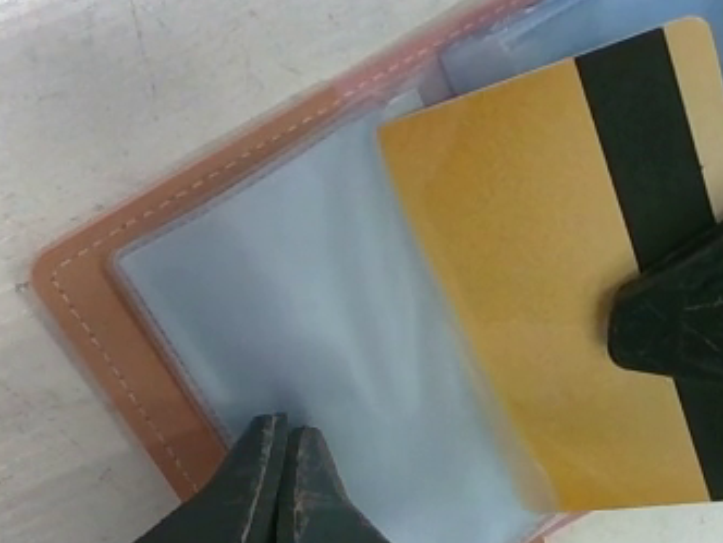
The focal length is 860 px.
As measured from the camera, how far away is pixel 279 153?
0.145 meters

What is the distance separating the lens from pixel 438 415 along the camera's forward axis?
162 millimetres

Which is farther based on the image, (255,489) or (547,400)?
(547,400)

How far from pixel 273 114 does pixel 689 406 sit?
3.40 inches

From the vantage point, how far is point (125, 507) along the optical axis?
0.147 m

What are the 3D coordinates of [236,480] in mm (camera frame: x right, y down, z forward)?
(-16, 27, 109)

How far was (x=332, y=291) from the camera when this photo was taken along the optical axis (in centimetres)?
15.2

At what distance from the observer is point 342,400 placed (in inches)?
6.15

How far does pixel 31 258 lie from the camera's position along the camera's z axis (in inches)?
5.25

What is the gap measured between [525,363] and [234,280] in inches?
2.16

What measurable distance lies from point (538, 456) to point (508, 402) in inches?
0.52

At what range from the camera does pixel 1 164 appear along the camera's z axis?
0.425 feet

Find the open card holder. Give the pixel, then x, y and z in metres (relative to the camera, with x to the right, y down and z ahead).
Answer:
[86, 288], at (-0.045, 0.003, 0.137)

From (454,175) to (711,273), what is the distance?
43 mm

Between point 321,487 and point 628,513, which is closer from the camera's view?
point 321,487

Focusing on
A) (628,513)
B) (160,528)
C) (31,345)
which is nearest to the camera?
(160,528)

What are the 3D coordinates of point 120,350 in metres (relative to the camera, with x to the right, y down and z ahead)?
(-0.040, 0.013, 0.141)

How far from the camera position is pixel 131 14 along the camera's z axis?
0.434 feet

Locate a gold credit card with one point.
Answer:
(538,271)
